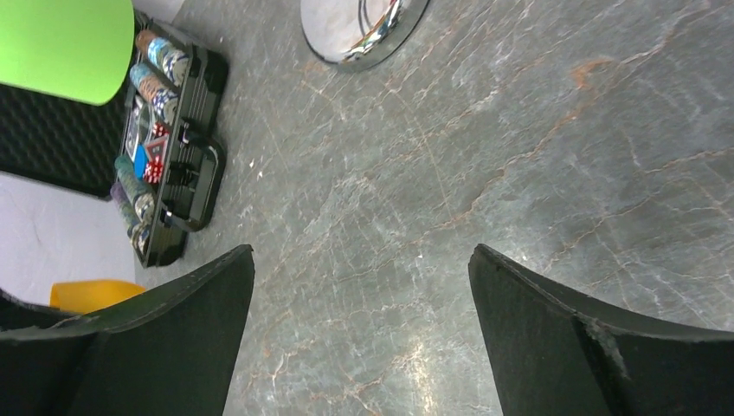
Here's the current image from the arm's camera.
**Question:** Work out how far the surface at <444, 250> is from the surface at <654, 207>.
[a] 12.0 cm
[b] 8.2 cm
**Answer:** a

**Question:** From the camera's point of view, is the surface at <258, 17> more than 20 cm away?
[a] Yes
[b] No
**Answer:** a

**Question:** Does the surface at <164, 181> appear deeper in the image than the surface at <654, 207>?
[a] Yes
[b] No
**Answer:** a

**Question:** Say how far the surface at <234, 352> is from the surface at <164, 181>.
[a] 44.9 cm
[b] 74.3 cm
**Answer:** a

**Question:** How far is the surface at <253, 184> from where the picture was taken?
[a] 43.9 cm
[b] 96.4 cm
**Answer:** a

